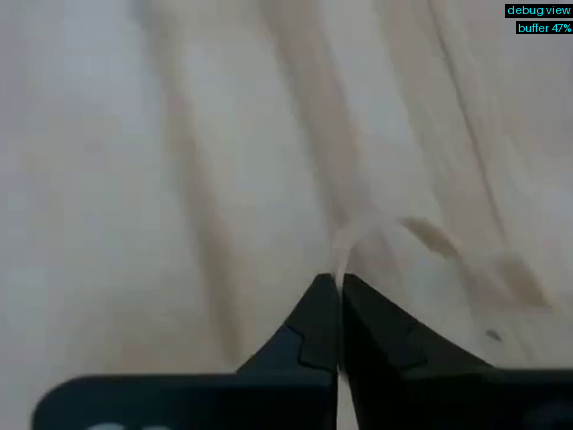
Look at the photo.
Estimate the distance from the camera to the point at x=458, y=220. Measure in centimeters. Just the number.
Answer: 14.6
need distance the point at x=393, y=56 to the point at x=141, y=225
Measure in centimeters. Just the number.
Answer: 11.6
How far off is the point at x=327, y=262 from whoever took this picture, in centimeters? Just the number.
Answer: 13.6
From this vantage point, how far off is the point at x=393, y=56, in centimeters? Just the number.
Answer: 15.4
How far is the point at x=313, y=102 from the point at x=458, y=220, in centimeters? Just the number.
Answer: 7.2
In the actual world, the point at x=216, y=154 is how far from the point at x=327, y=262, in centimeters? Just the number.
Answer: 5.4
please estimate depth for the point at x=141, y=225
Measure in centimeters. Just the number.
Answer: 13.0
